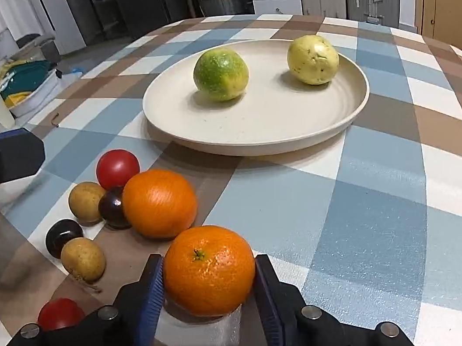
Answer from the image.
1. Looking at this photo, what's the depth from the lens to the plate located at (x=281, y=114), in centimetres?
20.6 cm.
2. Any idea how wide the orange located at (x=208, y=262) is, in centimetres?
3.9 cm.
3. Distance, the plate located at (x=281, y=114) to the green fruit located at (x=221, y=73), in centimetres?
6.0 cm.
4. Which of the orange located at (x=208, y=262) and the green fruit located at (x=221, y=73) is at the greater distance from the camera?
The green fruit.
